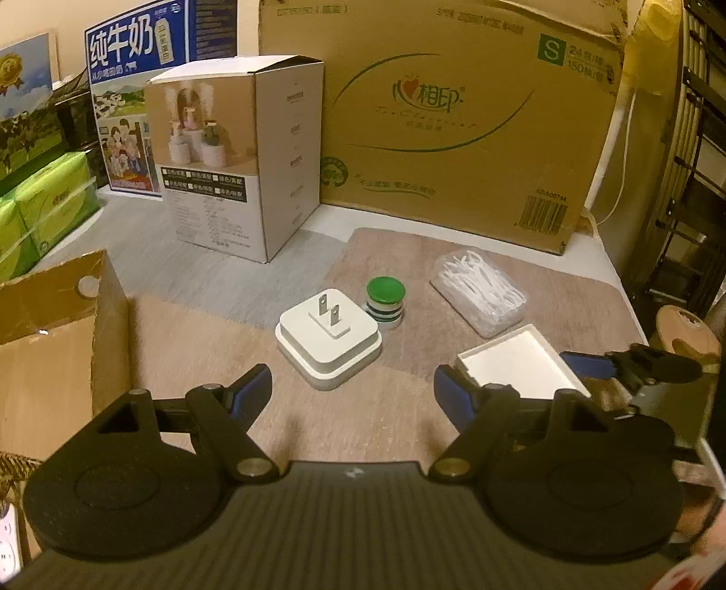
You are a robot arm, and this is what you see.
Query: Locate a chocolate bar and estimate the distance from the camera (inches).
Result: not in frame
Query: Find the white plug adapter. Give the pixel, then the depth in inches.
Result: x=329, y=338, 9 in
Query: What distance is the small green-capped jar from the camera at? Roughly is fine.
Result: 10 in
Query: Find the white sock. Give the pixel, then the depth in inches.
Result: not in frame
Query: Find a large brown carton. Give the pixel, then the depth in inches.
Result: x=454, y=114, 12 in
